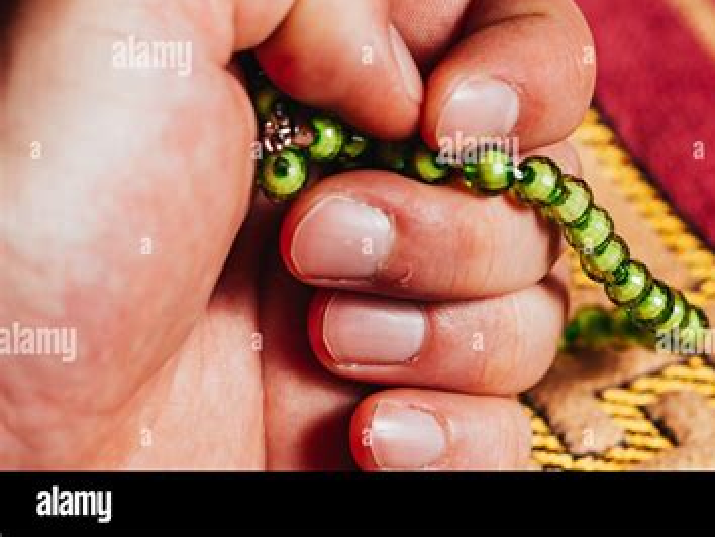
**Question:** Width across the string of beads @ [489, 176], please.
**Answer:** 0.005 metres

